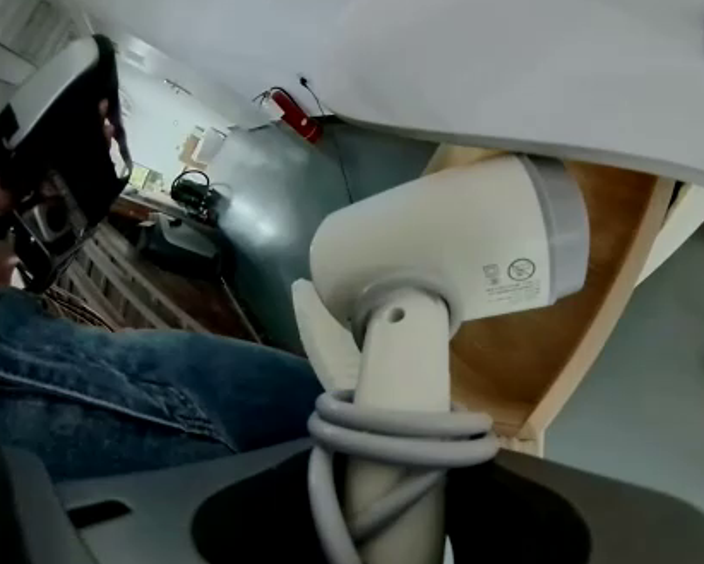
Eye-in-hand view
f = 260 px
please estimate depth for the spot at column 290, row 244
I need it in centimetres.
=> About 167.3 centimetres
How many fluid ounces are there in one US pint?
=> 16 fluid ounces
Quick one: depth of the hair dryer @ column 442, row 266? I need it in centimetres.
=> About 9.7 centimetres
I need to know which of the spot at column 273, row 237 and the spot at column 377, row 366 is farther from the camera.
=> The spot at column 273, row 237
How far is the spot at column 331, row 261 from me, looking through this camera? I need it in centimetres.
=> About 11.3 centimetres
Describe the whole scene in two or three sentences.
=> The view is tilted, with a pale hair dryer held upright in the foreground and a light wooden drawer open behind it under a white surface. On the left are a leg in blue jeans and a dark device with a pale cover. A red fire extinguisher and a cluttered work area can be seen in the background.
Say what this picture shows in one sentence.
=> A gripper's view of a white hair dryer with its grey cord wrapped around the handle, in front of an open wooden drawer.
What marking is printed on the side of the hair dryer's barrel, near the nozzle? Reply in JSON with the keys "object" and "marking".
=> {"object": "hair dryer", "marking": "a circular symbol with a line through it, beside another small symbol and tiny printed text"}
